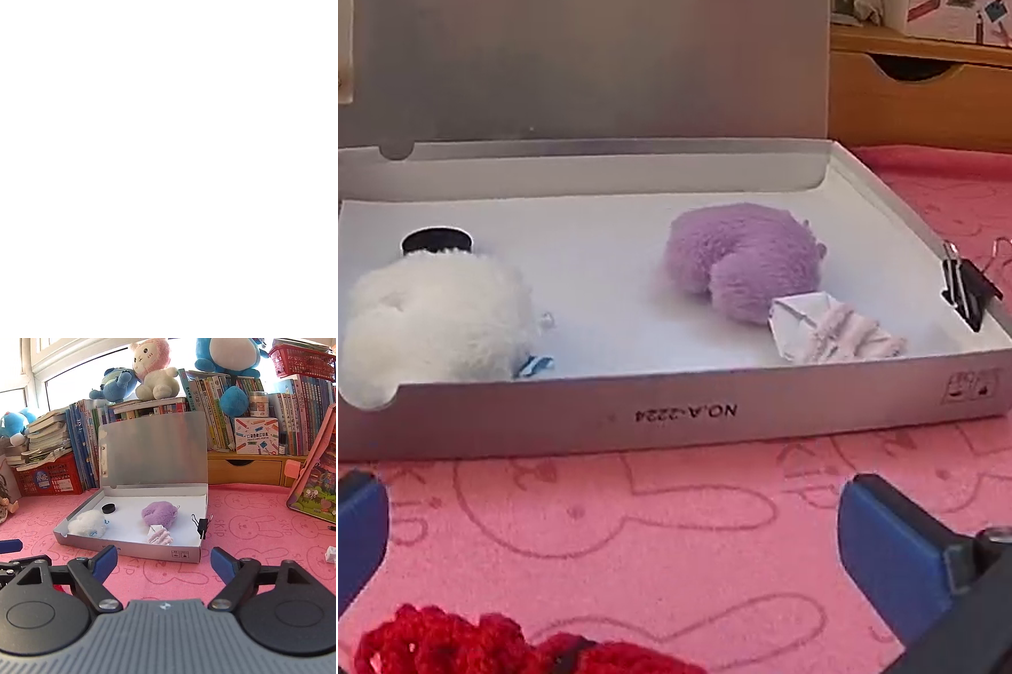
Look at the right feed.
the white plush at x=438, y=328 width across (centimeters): 7.1
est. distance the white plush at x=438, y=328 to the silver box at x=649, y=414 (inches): 3.1
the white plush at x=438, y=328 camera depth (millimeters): 296
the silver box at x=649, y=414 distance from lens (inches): 11.6
